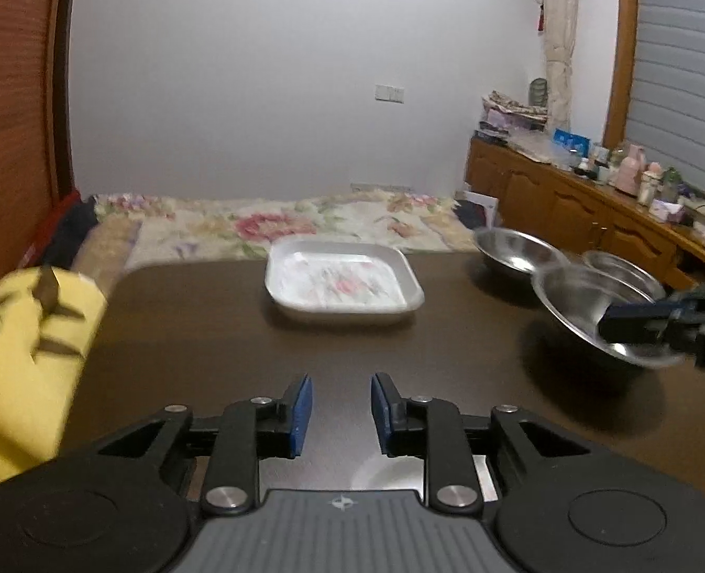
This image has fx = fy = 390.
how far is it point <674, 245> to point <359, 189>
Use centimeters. 174 centimetres
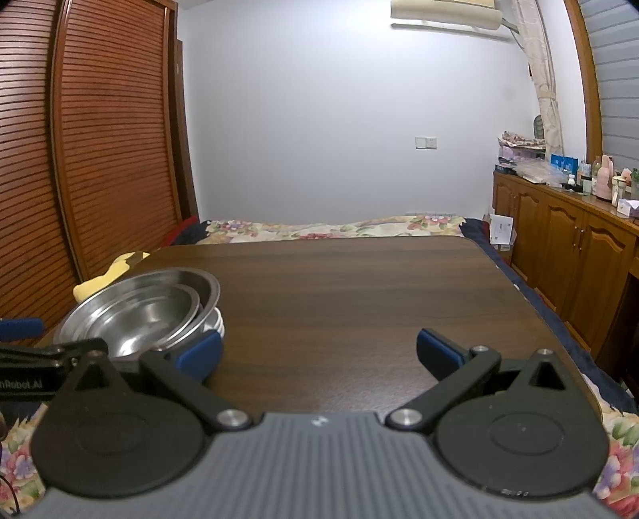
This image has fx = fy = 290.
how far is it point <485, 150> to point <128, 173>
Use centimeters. 239 centimetres
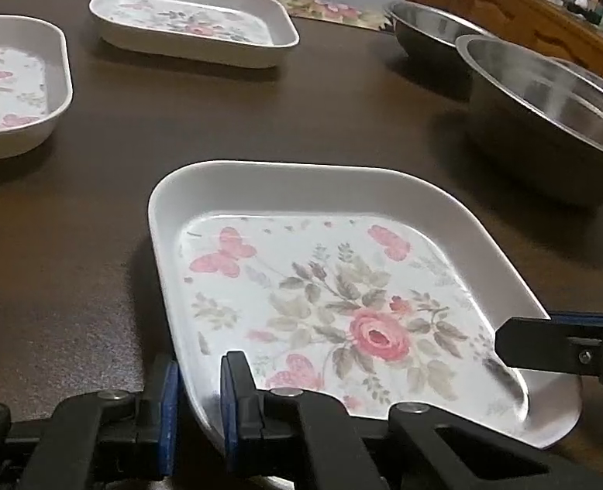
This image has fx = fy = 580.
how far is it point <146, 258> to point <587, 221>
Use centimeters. 29 centimetres
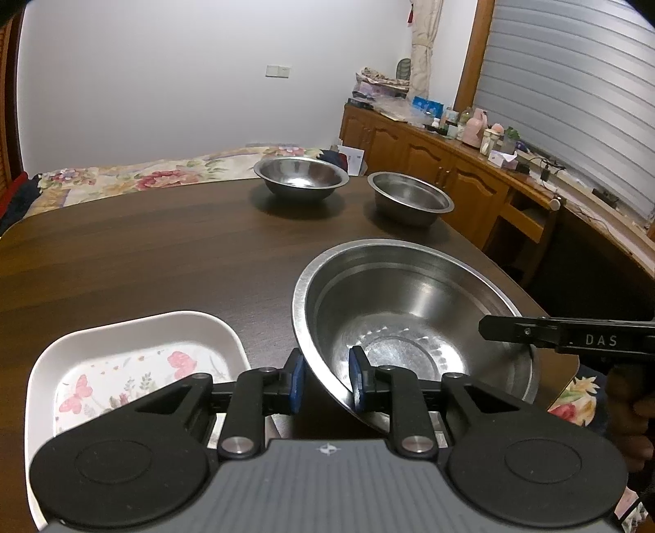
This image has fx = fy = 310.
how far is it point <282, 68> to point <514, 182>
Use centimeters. 170 centimetres
